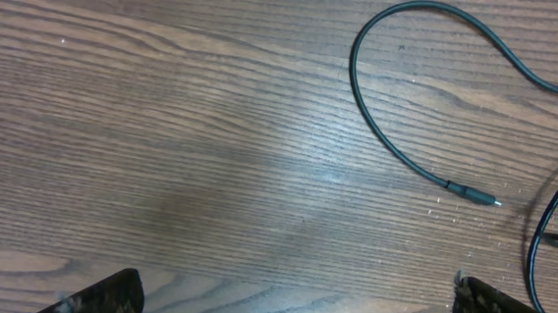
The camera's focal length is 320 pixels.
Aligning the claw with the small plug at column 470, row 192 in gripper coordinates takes 12 centimetres right and 4 centimetres down.
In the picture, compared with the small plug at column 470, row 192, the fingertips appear lower.
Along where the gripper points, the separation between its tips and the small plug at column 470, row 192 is 13 centimetres.
